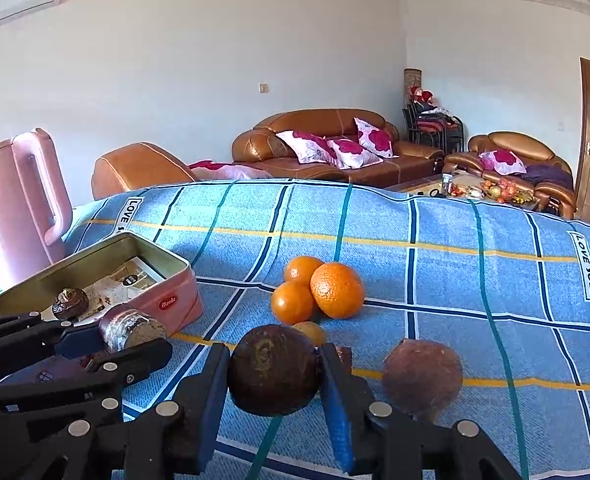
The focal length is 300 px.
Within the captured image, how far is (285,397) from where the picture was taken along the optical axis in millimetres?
98

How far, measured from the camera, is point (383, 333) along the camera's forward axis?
218mm

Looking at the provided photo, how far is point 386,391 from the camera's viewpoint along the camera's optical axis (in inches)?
5.87

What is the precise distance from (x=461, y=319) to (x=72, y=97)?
95.51 inches

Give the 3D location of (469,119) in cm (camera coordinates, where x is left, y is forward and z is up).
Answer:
(-233.7, 329.1, 166.2)

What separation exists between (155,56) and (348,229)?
93.05 inches

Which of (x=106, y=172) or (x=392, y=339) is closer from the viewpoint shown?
(x=392, y=339)

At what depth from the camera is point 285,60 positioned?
2558 millimetres

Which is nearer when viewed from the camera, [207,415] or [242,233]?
[207,415]

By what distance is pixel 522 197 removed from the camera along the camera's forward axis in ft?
5.021

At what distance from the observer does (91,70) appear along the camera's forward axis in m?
1.554

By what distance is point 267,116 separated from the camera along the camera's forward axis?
8.662 feet

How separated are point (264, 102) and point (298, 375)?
281.8 centimetres

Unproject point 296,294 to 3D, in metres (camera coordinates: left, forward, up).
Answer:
(-0.002, 0.228, -0.042)

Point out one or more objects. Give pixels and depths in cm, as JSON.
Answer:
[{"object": "pink kettle", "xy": [18, 203], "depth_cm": 28.0}, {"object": "blue checked tablecloth", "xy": [438, 250], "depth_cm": 28.4}, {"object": "reddish-brown round fruit", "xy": [422, 376], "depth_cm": 13.7}, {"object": "dark brown round fruit", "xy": [273, 370], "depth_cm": 10.0}]

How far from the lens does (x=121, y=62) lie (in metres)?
1.683

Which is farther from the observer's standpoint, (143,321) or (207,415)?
(143,321)

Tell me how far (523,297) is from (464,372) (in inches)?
5.24
